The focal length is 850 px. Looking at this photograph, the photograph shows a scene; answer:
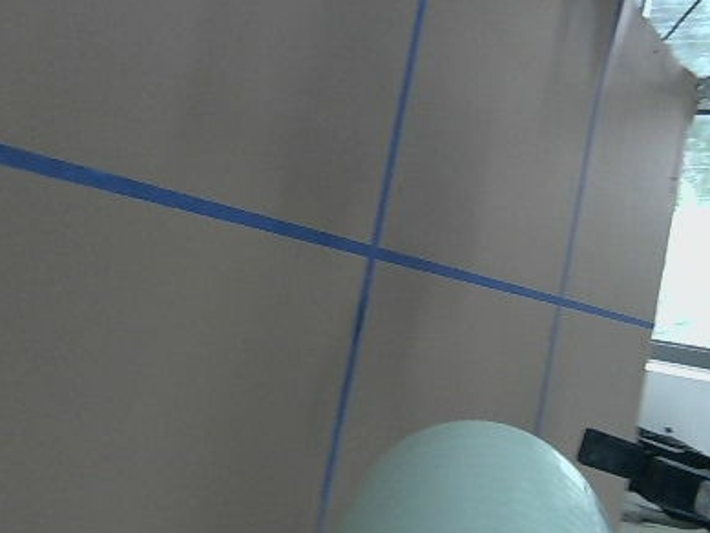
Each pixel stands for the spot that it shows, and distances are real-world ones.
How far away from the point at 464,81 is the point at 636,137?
1.547 ft

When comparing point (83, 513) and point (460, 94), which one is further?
point (460, 94)

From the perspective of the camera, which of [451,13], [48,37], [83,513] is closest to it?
[48,37]

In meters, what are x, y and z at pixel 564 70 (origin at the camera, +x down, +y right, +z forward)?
(-0.219, 0.234, 0.929)

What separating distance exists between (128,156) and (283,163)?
12.9cm

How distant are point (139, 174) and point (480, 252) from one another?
0.422m

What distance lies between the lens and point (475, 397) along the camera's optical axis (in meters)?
0.863

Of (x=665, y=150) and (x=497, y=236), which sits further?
(x=665, y=150)

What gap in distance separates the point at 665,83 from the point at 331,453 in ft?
2.693

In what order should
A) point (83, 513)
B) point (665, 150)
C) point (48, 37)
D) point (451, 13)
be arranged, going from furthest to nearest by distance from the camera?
point (665, 150)
point (451, 13)
point (83, 513)
point (48, 37)

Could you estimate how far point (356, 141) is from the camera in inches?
25.55

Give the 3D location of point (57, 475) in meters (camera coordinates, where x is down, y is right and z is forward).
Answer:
(0.114, -0.162, 0.476)

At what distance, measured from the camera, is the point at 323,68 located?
1.998 feet

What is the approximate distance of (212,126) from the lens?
53.2 cm

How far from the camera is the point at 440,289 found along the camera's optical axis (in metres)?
0.777

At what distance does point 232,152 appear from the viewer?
0.549 meters

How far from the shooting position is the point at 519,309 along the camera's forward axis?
91.8 centimetres

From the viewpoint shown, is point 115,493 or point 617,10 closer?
point 115,493

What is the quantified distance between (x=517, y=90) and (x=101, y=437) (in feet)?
1.776

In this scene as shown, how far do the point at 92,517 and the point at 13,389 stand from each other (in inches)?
3.89

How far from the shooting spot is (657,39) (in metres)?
1.152

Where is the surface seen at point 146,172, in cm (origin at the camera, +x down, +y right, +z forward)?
(-5.5, -12.0, 49.7)

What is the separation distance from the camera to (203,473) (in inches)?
22.27
